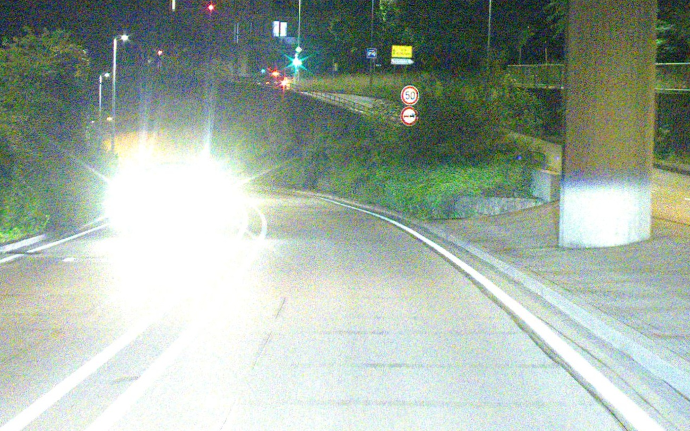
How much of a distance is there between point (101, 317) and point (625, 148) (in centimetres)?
1099

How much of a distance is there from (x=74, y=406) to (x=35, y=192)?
2104cm

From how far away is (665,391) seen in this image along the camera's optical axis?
12.0 m

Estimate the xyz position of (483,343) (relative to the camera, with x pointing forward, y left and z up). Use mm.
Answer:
(15187, -1160, -1063)

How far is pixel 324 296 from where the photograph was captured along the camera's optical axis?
65.9 ft

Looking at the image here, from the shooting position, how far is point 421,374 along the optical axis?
42.7ft

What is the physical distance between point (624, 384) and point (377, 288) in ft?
30.5

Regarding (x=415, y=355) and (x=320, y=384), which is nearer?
(x=320, y=384)

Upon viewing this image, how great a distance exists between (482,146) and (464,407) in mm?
33874

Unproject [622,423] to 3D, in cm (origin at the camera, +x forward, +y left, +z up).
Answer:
(1061, -162, -121)

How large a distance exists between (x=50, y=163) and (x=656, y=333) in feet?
70.4

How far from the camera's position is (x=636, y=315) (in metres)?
16.2

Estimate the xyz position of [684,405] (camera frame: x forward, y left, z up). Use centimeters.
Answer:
(1127, -211, -118)

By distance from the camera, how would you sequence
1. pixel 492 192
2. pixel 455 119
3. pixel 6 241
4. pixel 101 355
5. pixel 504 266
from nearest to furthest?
pixel 101 355 → pixel 504 266 → pixel 6 241 → pixel 492 192 → pixel 455 119

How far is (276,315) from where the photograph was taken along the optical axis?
1771 cm

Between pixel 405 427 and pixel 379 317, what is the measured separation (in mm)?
7013

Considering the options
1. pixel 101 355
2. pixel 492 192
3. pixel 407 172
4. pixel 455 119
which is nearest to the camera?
pixel 101 355

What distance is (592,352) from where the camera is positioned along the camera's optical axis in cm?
1443

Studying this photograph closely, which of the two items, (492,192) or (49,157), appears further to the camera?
(492,192)

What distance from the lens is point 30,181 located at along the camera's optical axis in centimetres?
3099

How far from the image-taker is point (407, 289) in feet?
69.2

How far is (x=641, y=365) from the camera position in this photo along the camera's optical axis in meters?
13.4

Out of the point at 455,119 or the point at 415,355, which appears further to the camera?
the point at 455,119
